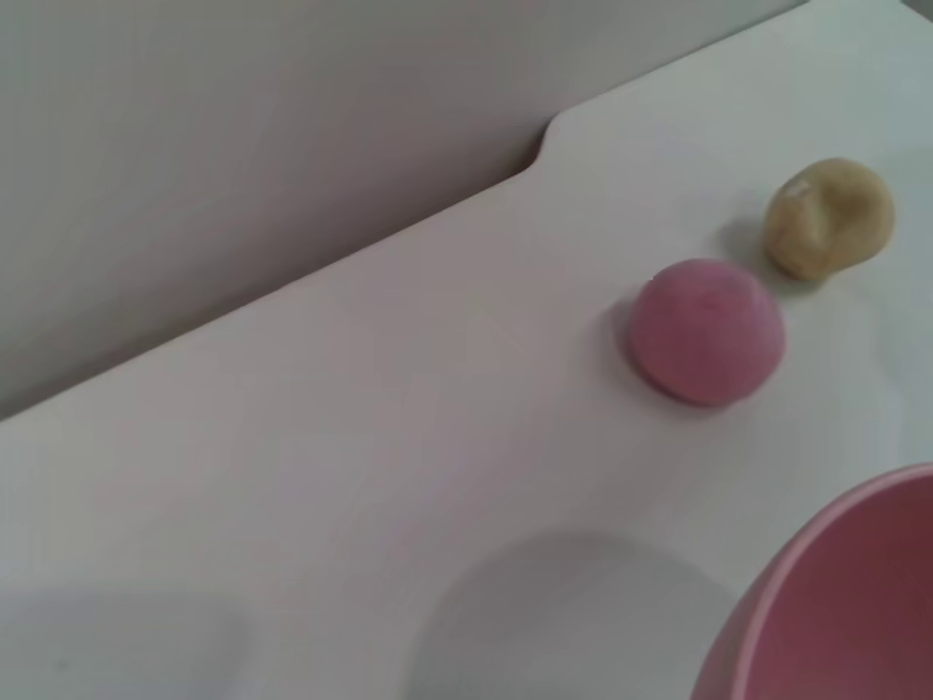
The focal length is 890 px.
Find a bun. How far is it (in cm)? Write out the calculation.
Pixel: (831, 216)
Endpoints: (802, 171), (849, 266)
Span in pixels = sqrt((849 - 802)**2 + (266 - 171)**2) = 106 px
Real span ~ 5.2 cm
Distance from the camera = focal length * real span / span in pixels = 890 * 5.2 / 106 = 43.7 cm
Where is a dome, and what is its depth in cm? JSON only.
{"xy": [707, 331], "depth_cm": 36.2}
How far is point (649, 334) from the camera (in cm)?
37.7
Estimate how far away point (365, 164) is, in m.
0.397
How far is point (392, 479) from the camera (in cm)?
32.8
